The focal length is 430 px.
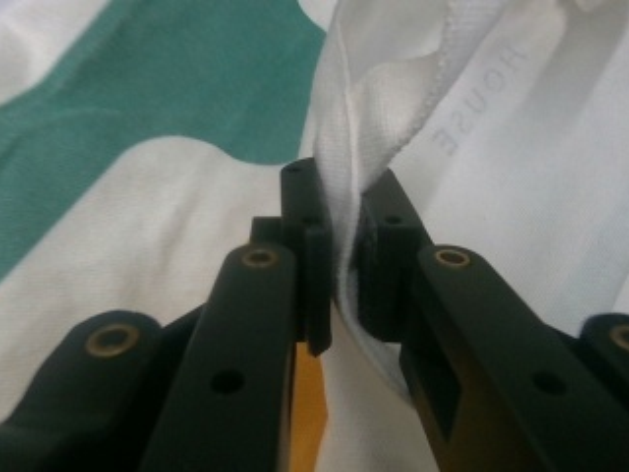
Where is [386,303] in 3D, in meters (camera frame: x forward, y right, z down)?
(0.091, 0.015, 0.014)

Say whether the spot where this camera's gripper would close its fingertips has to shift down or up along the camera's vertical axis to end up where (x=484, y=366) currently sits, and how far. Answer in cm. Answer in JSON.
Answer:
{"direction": "down", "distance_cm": 2.2}

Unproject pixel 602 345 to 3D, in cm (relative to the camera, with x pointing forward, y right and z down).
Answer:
(6.3, 4.2, 1.6)

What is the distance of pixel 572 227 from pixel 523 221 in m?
0.02

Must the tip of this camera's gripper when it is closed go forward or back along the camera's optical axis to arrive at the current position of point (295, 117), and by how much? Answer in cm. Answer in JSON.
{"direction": "forward", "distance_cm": 4.0}

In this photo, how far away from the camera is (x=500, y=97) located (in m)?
0.16

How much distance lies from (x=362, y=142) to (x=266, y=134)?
54 millimetres

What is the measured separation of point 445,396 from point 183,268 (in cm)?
8.3

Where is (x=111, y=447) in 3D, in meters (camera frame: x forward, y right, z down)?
(0.049, -0.024, 0.025)

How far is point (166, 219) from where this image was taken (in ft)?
0.43

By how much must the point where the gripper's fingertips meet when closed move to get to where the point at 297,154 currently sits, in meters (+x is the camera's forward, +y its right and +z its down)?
(0.037, -0.007, -0.023)

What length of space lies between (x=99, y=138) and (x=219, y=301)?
3.82 inches

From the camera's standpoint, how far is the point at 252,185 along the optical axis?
0.14m

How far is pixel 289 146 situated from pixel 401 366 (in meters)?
0.08

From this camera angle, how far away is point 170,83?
14.5 cm

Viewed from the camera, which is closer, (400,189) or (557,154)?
(400,189)

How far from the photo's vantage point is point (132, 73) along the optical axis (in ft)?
0.47

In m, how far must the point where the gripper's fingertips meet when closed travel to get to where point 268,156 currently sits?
0.04

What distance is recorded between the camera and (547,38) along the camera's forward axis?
6.24 inches

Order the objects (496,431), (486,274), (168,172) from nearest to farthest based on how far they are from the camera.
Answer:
(496,431) < (486,274) < (168,172)

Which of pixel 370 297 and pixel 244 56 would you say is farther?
pixel 244 56

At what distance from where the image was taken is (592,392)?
0.172ft

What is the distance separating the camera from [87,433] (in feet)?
0.16

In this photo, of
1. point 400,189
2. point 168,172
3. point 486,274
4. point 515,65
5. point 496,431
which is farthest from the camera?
point 515,65

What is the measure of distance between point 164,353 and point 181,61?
11.7cm

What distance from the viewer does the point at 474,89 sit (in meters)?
0.16

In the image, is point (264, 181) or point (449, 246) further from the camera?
point (264, 181)
